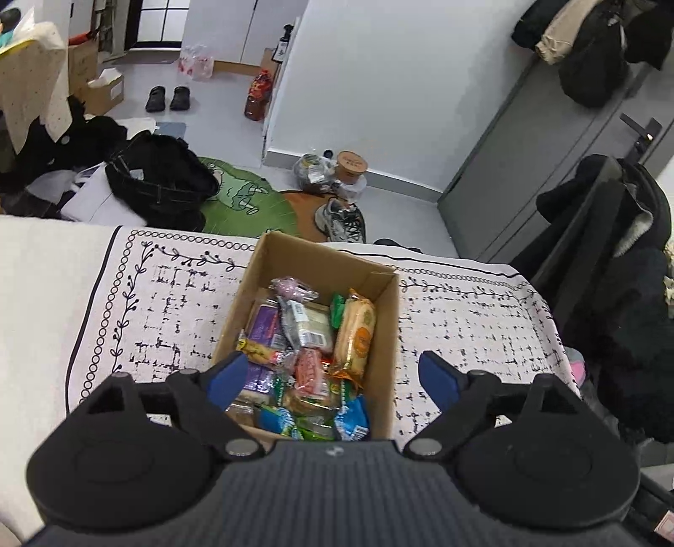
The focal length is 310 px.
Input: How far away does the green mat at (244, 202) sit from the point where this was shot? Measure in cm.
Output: Its depth is about 111.4 cm.
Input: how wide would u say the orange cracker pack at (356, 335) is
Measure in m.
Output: Something like 0.038 m.
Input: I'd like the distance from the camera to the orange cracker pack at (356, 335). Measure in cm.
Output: Close to 32.3 cm.
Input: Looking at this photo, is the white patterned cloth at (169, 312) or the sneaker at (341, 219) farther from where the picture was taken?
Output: The sneaker is the farther one.
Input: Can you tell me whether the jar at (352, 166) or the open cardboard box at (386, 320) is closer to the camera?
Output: The nearer one is the open cardboard box.
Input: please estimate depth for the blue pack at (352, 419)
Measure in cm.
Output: It's roughly 26.0 cm from the lens.
